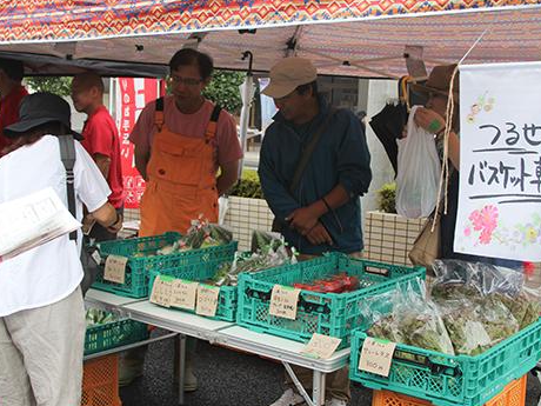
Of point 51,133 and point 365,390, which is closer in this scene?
point 51,133

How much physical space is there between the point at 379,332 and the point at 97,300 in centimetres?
145

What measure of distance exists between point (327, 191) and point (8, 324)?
71.8 inches

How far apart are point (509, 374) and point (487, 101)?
107cm

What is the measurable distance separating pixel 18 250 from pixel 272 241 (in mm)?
2174

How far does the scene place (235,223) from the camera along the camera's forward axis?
7.74 metres

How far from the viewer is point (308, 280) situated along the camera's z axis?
3.33m

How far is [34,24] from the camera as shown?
3.24 m

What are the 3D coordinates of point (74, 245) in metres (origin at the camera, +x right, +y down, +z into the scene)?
(-0.83, 0.18, 2.97)

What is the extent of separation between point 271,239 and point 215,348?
82.2 inches

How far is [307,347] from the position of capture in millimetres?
2688

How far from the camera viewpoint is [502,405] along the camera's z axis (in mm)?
2690

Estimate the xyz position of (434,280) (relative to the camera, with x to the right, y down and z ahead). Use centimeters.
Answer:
(77, 36, 323)

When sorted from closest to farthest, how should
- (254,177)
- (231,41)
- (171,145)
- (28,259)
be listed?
(28,259), (171,145), (231,41), (254,177)

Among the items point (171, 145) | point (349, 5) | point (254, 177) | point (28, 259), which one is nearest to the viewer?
point (349, 5)

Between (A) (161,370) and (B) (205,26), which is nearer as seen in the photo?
(B) (205,26)

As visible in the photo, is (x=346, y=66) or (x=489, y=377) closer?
(x=489, y=377)

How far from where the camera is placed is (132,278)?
3365 millimetres

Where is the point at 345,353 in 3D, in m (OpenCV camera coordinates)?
(0.29, 0.58, 2.68)

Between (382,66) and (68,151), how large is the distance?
3436 mm

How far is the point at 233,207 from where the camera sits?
7.70 meters

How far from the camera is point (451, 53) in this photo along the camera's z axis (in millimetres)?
4999

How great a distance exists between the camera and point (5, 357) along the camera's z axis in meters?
2.98
